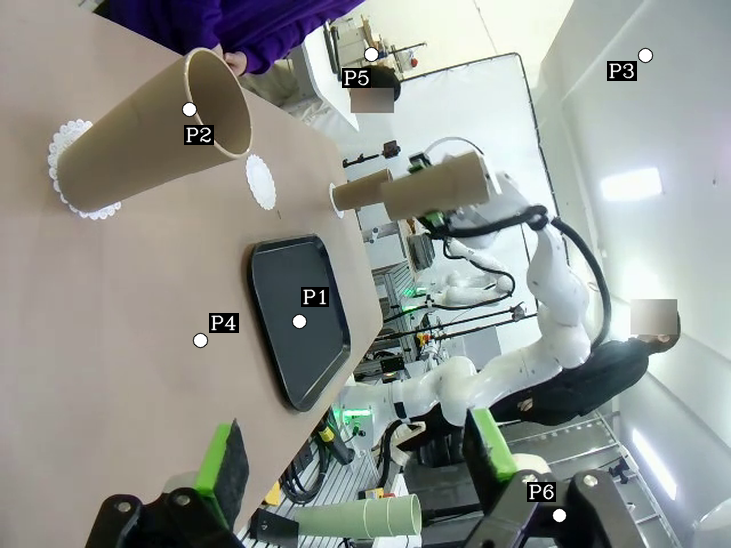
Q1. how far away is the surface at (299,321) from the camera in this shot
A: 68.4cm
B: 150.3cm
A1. A

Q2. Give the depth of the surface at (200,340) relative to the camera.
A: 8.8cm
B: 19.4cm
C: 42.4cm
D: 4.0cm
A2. C

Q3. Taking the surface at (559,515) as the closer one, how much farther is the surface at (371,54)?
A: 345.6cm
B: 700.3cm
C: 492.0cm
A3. A

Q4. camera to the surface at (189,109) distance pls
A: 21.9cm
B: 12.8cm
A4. A

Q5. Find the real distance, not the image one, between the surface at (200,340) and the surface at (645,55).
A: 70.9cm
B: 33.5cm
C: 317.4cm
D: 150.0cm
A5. C

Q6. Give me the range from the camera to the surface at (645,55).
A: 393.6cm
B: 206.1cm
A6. B

